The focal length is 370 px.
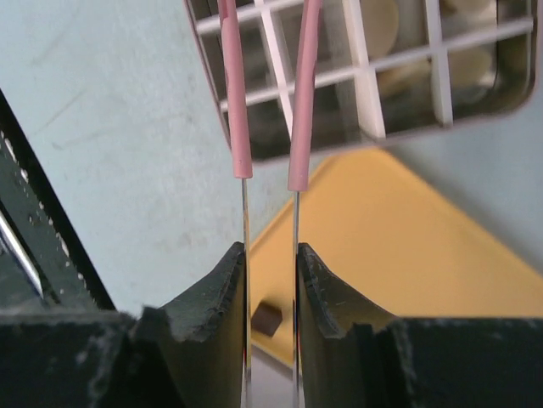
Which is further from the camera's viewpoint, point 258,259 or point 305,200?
point 258,259

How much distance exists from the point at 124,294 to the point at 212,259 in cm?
10.9

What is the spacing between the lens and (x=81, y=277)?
37.0 cm

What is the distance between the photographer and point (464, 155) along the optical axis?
0.895 feet

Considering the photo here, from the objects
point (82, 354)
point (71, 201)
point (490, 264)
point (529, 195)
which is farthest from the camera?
point (71, 201)

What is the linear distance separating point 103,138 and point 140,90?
0.055 m

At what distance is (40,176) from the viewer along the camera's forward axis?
1.086 ft

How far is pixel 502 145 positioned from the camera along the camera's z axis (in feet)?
0.873

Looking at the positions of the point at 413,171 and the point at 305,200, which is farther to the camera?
the point at 305,200

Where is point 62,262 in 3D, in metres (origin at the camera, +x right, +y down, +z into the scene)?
(-0.210, 0.058, 0.364)

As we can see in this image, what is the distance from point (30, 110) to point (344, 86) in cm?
25.6

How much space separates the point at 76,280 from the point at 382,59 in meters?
0.349

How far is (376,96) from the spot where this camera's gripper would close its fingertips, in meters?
0.122

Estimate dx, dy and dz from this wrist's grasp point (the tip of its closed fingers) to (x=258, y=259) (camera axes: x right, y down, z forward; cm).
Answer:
(-1.2, 3.3, 18.4)

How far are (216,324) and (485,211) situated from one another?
28.3cm

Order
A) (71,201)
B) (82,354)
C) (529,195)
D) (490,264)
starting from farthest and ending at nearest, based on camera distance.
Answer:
(71,201), (490,264), (529,195), (82,354)

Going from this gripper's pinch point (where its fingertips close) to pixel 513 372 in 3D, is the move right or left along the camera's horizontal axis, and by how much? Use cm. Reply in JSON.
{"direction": "right", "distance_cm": 2.1}

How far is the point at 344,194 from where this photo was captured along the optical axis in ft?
0.974

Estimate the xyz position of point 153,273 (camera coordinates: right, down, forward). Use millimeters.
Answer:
(-115, 68, 358)

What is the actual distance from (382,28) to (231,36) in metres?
0.136

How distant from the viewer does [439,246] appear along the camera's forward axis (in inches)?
11.99

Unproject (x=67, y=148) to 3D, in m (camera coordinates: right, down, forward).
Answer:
(-0.175, -0.048, 0.312)

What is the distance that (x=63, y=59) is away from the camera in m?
0.280

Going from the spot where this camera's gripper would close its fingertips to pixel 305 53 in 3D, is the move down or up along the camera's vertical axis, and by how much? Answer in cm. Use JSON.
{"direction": "up", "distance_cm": 7.0}

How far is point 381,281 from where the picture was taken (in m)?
0.327

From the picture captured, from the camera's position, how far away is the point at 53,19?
0.269 meters
